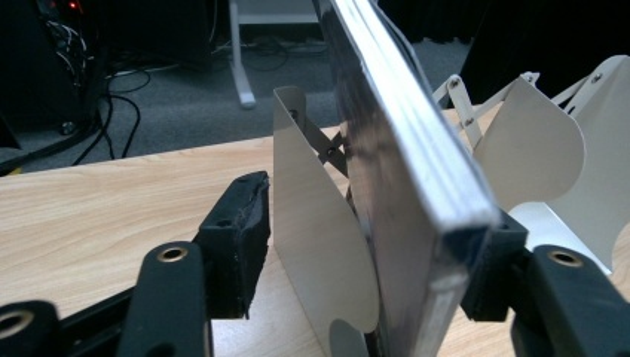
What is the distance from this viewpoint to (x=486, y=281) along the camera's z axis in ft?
0.243

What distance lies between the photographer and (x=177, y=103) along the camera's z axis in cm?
150.7

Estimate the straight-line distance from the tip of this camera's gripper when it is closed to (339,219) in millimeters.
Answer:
36

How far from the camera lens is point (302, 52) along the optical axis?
197.3cm

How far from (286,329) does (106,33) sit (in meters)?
1.854

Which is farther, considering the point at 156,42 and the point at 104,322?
the point at 156,42

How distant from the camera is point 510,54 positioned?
1213 millimetres

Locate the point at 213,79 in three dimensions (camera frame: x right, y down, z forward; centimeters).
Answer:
(-53.2, -51.7, 167.5)

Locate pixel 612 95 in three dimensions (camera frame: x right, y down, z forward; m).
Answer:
(0.288, -0.080, 0.310)

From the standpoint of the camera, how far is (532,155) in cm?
28.4

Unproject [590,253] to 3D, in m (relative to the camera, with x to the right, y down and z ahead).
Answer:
(0.296, 0.080, 0.344)

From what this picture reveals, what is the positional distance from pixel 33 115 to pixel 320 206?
148.4cm

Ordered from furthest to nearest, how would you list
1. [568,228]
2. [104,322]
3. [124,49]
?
1. [124,49]
2. [568,228]
3. [104,322]

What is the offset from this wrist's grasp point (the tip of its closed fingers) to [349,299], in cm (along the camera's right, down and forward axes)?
(0.8, 5.4, 4.9)

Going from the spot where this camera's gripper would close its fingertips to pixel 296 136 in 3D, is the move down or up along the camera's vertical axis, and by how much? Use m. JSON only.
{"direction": "up", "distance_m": 0.031}

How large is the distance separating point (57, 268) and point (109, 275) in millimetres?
45

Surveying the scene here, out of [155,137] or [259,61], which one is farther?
[259,61]

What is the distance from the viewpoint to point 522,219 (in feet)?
1.214

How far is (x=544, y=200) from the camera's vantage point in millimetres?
279

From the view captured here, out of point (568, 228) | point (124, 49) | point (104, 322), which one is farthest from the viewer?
point (124, 49)

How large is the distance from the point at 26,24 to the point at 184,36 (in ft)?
1.903

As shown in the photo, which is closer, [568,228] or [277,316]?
[277,316]

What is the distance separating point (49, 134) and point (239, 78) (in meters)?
0.827

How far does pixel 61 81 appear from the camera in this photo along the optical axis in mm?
1140

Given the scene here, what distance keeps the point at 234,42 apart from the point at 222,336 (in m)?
1.603

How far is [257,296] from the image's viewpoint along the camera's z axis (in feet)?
0.917

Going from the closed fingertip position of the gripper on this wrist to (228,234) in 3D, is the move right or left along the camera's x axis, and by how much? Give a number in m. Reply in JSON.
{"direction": "left", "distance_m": 0.030}
